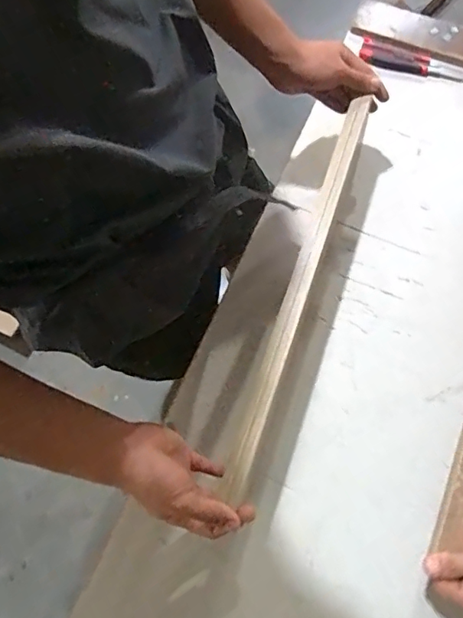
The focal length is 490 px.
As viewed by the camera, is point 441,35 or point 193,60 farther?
point 441,35

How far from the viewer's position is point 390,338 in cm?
67.7

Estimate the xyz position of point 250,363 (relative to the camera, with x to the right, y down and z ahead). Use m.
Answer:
(0.030, 0.074, 0.695)

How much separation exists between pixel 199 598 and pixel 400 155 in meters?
0.689

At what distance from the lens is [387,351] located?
2.208 ft

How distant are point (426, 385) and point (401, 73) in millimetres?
525

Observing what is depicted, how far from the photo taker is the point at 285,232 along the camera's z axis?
728 millimetres

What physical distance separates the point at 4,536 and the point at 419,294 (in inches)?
54.21

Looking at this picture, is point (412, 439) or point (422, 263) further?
point (422, 263)

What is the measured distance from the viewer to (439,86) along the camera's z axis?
771mm

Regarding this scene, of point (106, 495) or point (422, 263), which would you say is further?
point (106, 495)

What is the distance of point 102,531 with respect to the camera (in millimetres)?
1500

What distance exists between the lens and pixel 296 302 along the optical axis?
1.904 ft

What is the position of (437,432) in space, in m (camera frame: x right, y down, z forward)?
(0.269, 0.159, 0.623)

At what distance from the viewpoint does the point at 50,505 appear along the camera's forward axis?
5.053 feet

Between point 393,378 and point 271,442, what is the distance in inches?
7.38

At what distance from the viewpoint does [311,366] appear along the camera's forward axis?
2.241ft

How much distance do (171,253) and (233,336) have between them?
0.226 m

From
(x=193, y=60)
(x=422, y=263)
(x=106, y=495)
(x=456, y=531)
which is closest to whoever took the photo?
(x=193, y=60)

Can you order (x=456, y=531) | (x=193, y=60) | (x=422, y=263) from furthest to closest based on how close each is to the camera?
(x=422, y=263)
(x=456, y=531)
(x=193, y=60)

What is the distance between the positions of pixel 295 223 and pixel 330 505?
1.270ft

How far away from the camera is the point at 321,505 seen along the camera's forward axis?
0.629 m

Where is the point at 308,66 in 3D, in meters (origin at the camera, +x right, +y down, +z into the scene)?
(0.096, -0.301, 0.579)
